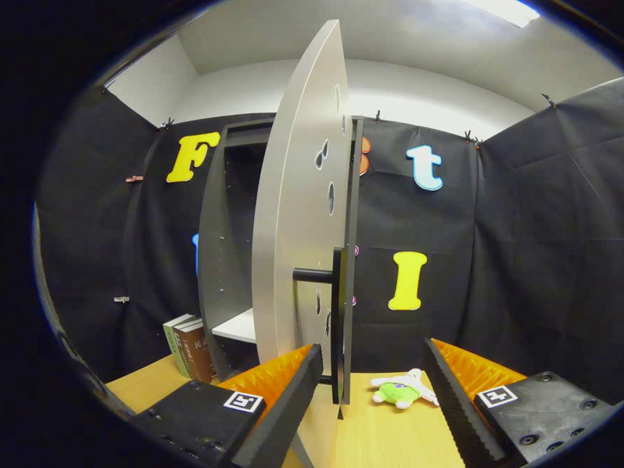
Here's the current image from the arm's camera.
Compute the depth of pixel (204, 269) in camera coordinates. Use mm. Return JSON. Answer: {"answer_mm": 540}
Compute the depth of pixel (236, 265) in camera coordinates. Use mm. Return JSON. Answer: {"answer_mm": 697}
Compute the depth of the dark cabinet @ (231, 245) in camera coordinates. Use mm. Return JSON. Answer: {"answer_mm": 676}
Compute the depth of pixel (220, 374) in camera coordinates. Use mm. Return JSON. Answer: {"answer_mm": 492}
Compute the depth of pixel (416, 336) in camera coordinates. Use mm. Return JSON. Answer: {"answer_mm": 790}
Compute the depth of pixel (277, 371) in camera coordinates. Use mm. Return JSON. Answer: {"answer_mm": 92}
